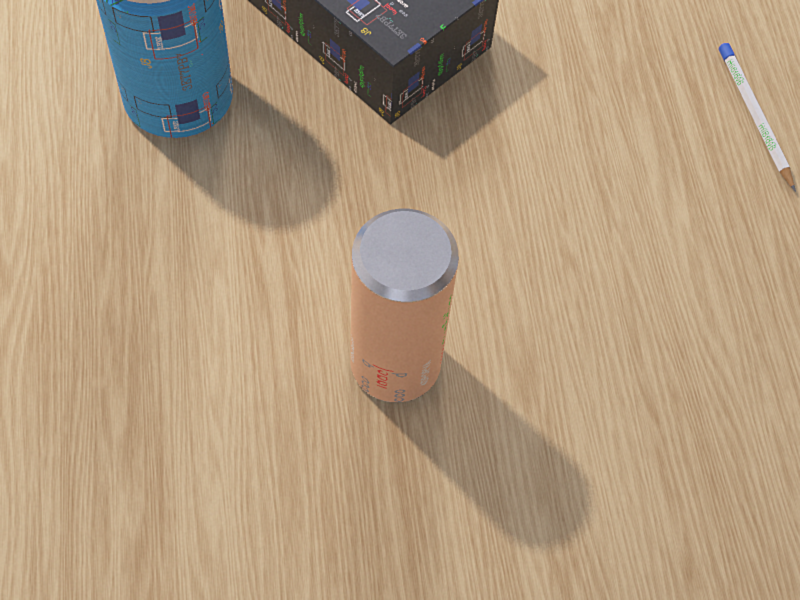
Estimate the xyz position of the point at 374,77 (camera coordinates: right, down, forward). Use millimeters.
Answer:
(-16, -140, 780)

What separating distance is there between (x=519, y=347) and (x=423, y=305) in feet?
0.472

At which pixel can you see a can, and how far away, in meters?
(401,302), 0.601 meters

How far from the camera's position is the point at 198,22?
706mm

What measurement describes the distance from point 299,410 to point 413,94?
8.87 inches

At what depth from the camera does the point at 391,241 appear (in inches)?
24.04

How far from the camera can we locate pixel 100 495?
68.3 centimetres

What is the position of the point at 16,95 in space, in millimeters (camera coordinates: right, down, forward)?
(-249, -133, 805)

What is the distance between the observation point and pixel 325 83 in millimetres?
820

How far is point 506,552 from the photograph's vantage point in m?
0.678

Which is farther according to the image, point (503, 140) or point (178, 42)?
point (503, 140)

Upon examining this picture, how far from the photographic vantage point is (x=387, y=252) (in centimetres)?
60.8

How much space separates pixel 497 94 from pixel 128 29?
25.1 cm

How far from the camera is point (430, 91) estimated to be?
2.676ft

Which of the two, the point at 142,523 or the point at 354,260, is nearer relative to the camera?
the point at 354,260

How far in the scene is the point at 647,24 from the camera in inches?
33.65

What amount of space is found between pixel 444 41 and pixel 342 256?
0.151m

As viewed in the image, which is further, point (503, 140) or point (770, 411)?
point (503, 140)
